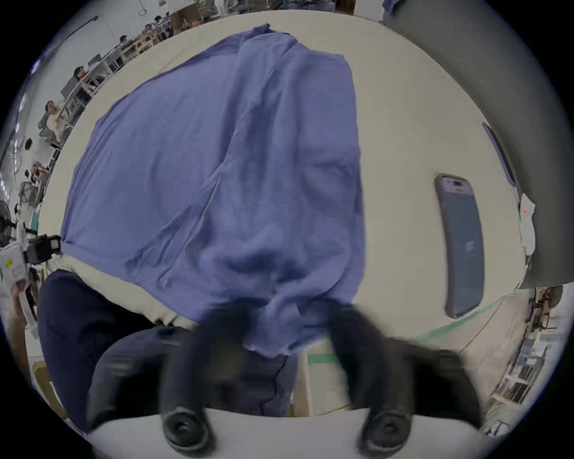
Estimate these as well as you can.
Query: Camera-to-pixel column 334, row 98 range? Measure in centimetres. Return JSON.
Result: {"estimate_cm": 17}
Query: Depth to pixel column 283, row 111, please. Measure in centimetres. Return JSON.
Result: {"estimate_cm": 18}
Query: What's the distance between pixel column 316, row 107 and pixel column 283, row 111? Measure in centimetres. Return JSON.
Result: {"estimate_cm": 5}
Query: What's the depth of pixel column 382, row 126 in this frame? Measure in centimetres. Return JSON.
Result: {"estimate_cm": 15}
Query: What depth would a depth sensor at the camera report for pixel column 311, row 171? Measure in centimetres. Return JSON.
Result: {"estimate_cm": 18}
